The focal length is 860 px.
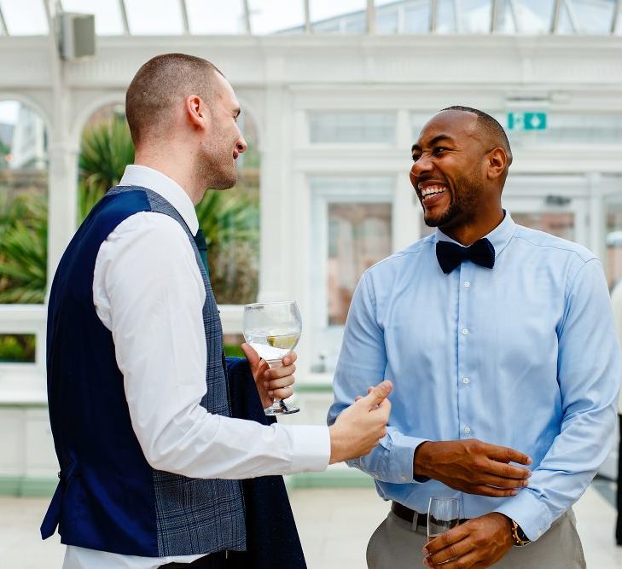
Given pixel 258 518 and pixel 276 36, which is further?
pixel 276 36

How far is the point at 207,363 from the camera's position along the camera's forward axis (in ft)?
4.94

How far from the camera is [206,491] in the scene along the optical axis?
150cm

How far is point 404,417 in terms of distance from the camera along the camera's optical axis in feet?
5.90

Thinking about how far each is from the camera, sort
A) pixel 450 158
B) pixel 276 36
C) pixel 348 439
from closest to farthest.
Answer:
pixel 348 439
pixel 450 158
pixel 276 36

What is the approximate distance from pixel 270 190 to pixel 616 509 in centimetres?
331

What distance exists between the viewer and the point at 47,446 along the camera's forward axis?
6281 millimetres

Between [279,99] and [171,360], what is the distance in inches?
216

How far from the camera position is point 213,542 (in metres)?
1.49

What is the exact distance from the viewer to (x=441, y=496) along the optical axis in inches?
69.2

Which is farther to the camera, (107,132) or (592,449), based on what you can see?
(107,132)

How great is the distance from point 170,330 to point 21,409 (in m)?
5.36

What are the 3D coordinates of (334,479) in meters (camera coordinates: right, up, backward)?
(0.17, -1.47, -6.46)

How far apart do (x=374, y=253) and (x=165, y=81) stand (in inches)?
209

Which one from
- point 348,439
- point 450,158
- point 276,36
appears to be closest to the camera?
point 348,439

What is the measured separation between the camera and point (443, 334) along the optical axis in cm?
178

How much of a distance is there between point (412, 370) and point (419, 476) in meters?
0.22

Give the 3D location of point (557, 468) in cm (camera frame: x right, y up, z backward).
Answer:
(46, -35, -162)

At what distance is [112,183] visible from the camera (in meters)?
6.71

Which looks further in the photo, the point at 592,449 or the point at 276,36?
the point at 276,36

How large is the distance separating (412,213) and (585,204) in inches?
55.8

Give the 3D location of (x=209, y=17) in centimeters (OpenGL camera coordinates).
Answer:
(-77, 202, -650)

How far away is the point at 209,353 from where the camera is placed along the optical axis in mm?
1507
